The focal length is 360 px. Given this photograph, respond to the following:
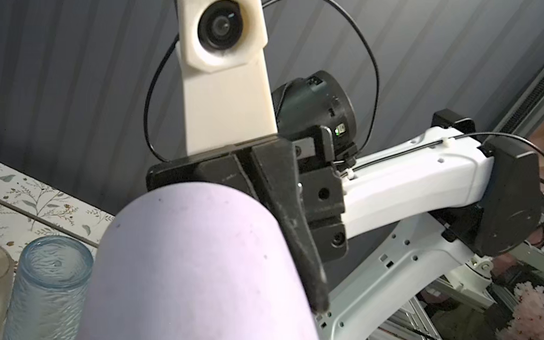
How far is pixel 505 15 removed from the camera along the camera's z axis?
670 mm

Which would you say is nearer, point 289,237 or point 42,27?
point 289,237

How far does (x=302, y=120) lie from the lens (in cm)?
26.6

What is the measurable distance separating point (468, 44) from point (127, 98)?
22.82 inches

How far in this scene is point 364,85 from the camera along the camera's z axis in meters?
0.68

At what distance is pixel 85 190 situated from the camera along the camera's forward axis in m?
0.70

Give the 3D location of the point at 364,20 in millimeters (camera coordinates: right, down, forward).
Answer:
(138, -223, 643)

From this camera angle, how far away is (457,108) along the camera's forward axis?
71.9 cm

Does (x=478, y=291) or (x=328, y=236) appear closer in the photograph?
(x=328, y=236)

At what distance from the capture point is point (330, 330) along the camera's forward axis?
0.44 m

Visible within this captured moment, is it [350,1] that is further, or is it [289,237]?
[350,1]

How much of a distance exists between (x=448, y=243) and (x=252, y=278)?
1.222 feet

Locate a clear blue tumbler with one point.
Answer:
(45, 305)

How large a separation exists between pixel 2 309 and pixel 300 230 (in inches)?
13.37

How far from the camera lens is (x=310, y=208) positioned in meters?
0.20

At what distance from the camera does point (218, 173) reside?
0.17 meters

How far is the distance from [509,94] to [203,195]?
0.75m

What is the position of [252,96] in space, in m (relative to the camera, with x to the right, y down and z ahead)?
(-0.011, -0.033, 0.179)
